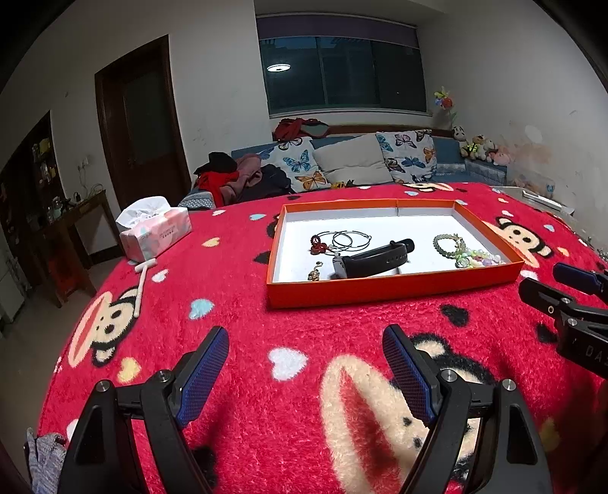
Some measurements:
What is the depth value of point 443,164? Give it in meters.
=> Estimated at 1.871 meters.
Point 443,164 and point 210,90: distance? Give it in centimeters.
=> About 226.0 centimeters.
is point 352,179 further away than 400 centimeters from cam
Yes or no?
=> no
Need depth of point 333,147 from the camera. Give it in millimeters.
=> 1671 millimeters or so.
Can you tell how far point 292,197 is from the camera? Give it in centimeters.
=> Point 292,197 sits about 49.7 centimeters away.
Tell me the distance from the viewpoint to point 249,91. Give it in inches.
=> Point 249,91 sits about 60.0 inches away.
